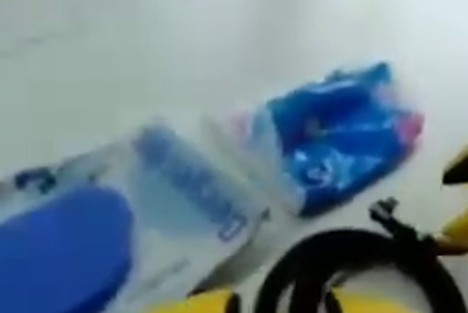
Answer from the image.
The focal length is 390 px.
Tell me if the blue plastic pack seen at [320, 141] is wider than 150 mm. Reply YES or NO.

NO

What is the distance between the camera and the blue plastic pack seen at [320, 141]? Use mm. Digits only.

261

